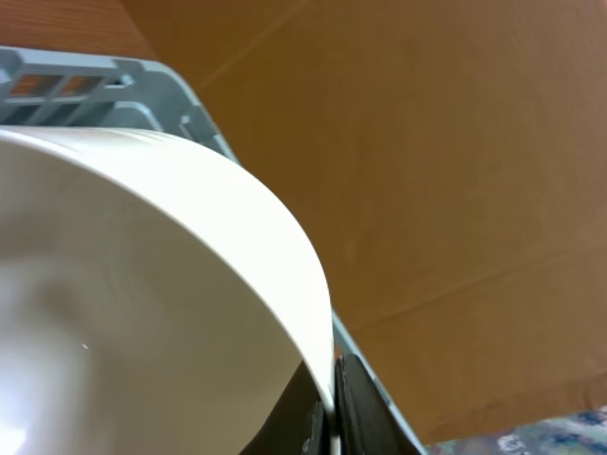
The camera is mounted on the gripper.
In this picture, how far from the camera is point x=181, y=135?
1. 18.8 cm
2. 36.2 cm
2
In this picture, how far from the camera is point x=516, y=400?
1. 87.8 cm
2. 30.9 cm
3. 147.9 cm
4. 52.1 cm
4
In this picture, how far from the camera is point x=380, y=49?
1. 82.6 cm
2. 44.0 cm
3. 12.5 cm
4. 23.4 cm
2
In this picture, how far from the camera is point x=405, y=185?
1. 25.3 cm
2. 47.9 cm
2
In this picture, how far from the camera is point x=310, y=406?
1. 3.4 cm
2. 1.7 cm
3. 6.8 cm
3
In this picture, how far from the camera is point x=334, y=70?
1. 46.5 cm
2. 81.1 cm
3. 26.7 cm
1
